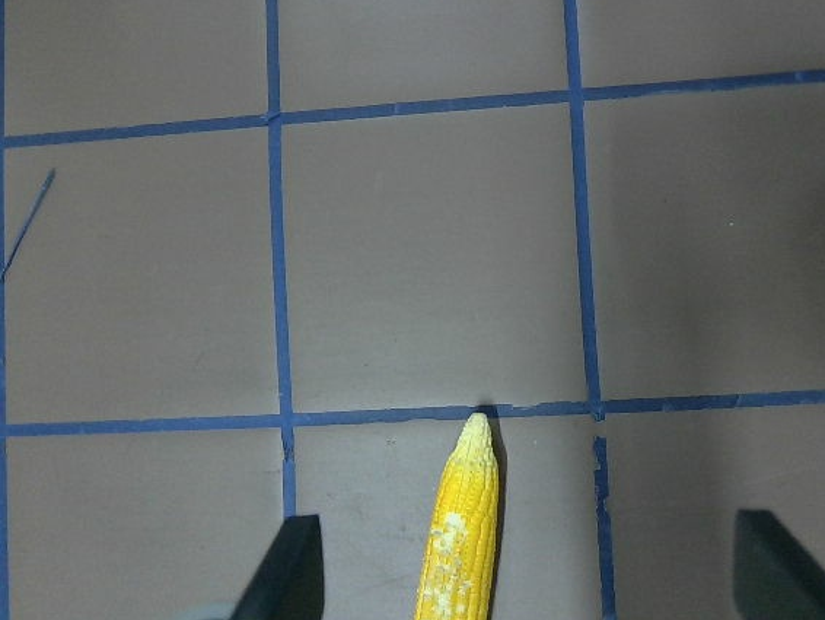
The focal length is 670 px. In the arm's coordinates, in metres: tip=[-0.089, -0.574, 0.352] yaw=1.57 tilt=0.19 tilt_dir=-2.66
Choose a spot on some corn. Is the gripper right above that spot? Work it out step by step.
Corn: at (455, 587)
Where the gripper would land: (528, 389)
Error right in the picture: about -0.053 m
Error up in the picture: about -0.132 m
Picture right, in the arm's axes = (cos(yaw), sin(yaw)) = (cos(1.57), sin(1.57)) = (0.001, 1.000)
Picture up, in the arm's axes = (-sin(yaw), cos(yaw)) = (-1.000, 0.001)
Move = error right * picture right + error up * picture up = -0.053 * (0.001, 1.000) + (-0.132) * (-1.000, 0.001) = (0.132, -0.053) m
New position = tip + move = (-0.089, -0.574) + (0.132, -0.053) = (0.043, -0.627) m
Distance to move = sqrt(0.132^2 + (-0.053)^2) = 0.142 m
Lined up (within 0.02 m)? 0.142 >= 0.02, so no
